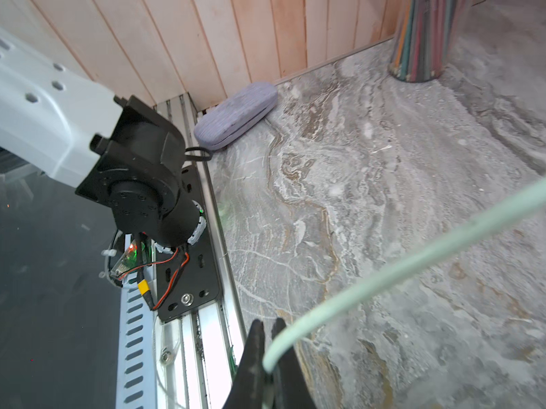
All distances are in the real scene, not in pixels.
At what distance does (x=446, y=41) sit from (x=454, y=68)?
0.062 meters

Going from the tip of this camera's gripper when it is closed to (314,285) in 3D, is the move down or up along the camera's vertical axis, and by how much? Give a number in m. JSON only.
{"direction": "down", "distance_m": 0.029}

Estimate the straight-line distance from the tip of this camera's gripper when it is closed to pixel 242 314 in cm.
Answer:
15.3

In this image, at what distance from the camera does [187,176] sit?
0.340 meters

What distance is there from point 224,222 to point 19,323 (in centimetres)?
26.6

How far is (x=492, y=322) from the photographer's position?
19.9cm

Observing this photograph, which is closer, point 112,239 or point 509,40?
point 112,239

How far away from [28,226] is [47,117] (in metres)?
0.344

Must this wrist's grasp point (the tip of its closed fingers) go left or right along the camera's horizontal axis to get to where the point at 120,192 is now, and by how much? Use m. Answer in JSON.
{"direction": "left", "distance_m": 0.106}

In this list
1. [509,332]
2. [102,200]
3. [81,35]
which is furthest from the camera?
[81,35]

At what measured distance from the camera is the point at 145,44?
404 millimetres

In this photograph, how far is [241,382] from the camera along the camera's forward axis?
0.063 metres

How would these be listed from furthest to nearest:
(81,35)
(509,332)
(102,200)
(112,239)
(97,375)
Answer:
(81,35) → (112,239) → (97,375) → (509,332) → (102,200)

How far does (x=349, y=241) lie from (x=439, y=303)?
0.298 ft

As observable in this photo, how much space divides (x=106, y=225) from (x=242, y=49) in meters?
0.397

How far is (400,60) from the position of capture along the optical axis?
368mm

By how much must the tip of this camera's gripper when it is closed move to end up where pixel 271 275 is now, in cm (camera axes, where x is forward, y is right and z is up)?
(15.5, 0.1, -2.3)

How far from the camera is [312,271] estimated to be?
0.805 feet

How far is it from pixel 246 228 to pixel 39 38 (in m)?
0.446

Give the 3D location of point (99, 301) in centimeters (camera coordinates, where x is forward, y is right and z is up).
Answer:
(26.7, -20.6, -10.8)

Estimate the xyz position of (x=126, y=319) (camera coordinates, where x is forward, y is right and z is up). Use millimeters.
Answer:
(251, -162, -119)

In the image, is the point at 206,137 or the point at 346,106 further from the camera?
the point at 346,106

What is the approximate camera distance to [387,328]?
209 mm

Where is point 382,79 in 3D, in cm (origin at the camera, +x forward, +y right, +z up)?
(39.5, 18.6, 20.2)

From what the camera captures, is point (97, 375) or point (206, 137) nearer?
point (97, 375)

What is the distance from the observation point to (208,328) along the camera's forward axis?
0.234 meters

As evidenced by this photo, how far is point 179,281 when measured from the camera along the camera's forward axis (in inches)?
9.99
